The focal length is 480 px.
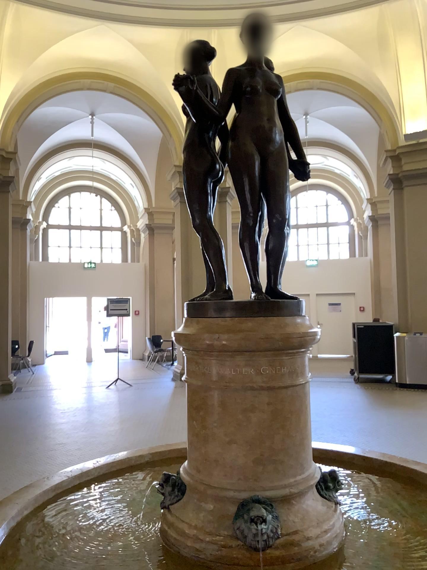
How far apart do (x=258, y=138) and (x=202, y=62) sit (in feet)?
1.41

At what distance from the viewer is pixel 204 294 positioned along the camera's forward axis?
1677 mm

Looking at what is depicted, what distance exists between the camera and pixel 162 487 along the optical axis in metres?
1.69

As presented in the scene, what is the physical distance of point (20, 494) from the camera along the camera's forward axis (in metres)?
1.92

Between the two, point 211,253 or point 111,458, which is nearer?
point 211,253

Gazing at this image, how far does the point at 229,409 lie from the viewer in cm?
153

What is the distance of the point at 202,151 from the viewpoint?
5.54 ft

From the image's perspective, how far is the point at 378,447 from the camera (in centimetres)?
238

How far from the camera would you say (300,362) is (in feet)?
5.28

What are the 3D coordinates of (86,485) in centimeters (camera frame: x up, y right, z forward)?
(-94, -59, 221)

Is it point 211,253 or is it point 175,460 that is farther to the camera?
point 175,460

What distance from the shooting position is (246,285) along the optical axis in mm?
1638

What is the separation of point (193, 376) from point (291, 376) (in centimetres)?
33

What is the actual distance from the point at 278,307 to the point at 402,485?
124cm

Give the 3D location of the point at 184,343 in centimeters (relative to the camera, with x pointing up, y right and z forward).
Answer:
(-20, -10, 162)

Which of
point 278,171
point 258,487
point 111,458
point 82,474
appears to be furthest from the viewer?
point 111,458

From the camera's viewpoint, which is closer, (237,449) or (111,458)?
(237,449)

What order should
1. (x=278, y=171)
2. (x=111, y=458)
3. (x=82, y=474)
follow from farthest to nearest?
(x=111, y=458), (x=82, y=474), (x=278, y=171)

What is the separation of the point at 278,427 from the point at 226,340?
0.33 m

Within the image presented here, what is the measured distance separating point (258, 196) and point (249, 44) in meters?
0.52

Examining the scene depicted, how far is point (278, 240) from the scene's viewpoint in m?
1.63

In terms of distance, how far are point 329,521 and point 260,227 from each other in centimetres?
99

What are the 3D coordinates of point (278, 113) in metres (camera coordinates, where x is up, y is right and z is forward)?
(0.59, 0.22, 1.66)
